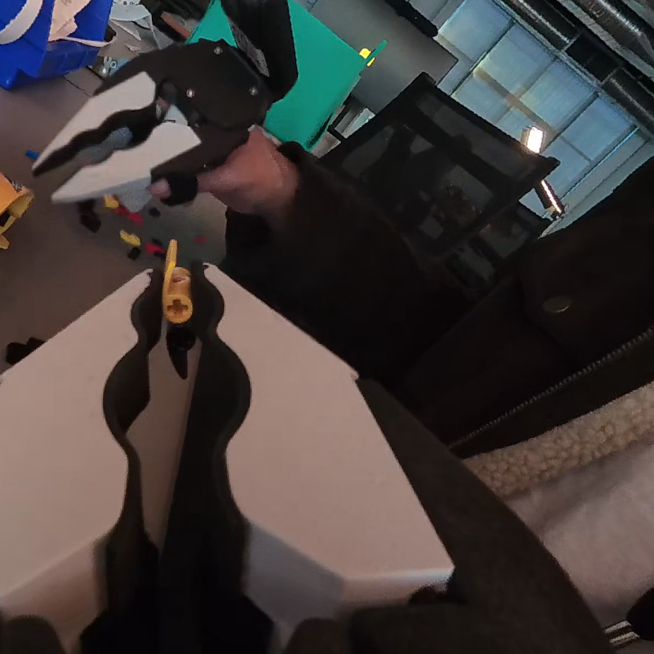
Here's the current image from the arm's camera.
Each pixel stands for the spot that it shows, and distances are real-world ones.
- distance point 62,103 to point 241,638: 548 millimeters.
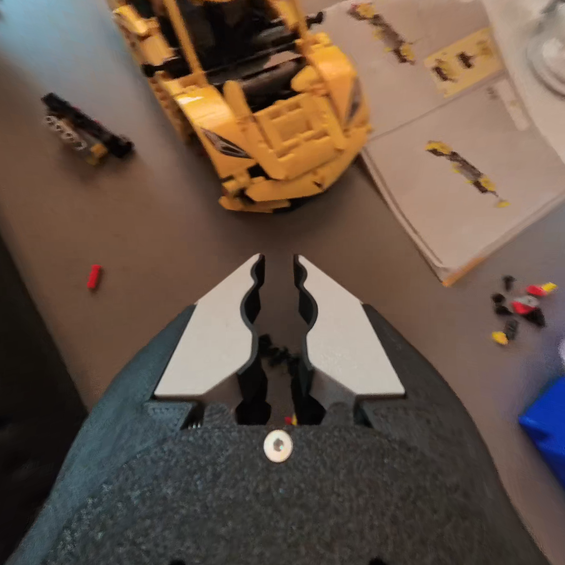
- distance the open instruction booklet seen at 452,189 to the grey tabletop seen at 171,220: 240 millimeters.
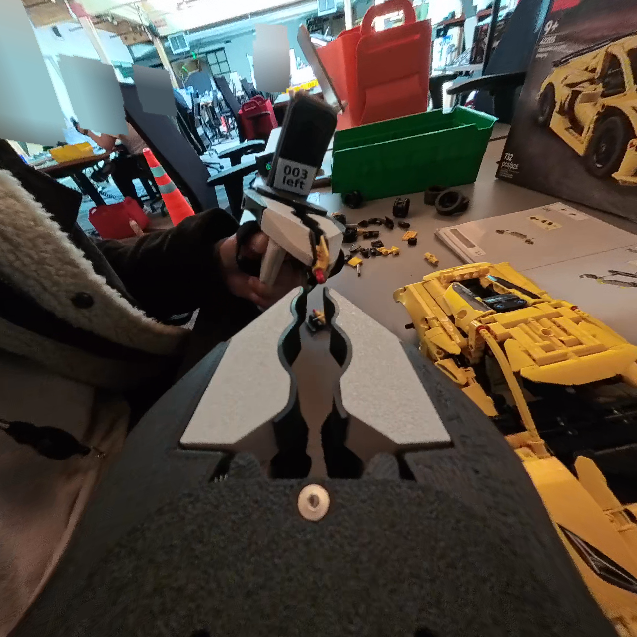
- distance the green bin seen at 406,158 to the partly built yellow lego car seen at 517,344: 455 millimeters.
